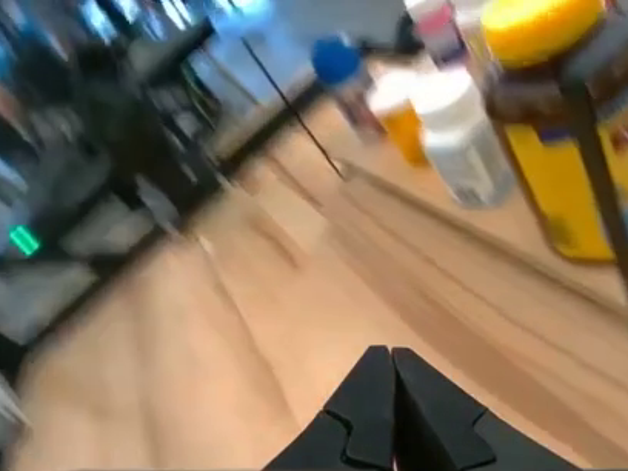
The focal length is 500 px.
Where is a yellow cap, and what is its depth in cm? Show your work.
Location: (533, 28)
Opposite edges: (484, 33), (584, 33)
Span in the image = 584 − 484 = 100 px
Actual span ≈ 3.8 cm
Distance = focal length × actual span / span in the image = 500 × 3.8 / 100 = 19.0 cm
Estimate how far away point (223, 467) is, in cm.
39.3
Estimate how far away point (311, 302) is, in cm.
46.7
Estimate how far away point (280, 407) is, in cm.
40.1
